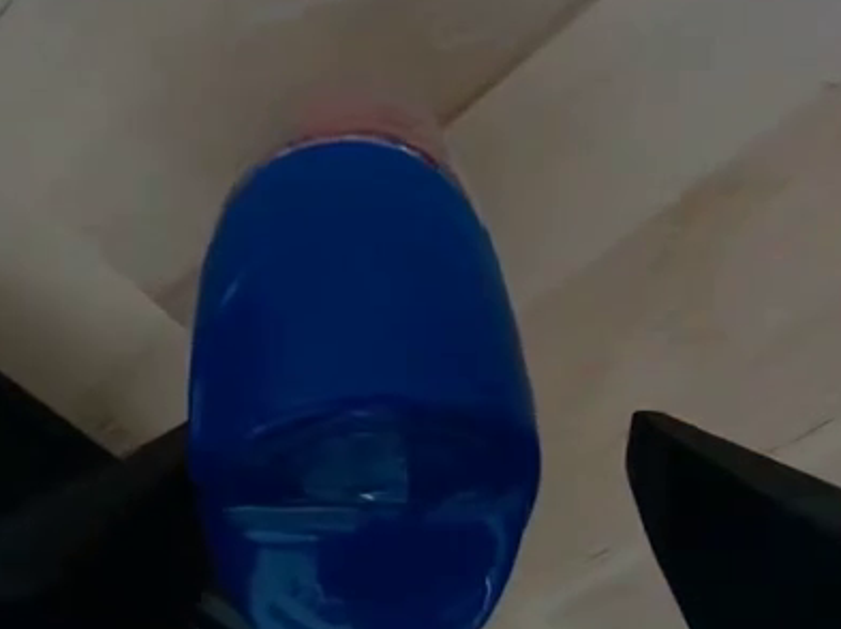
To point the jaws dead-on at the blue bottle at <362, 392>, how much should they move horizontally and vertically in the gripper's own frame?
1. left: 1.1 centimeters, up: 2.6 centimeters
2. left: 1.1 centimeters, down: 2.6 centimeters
1
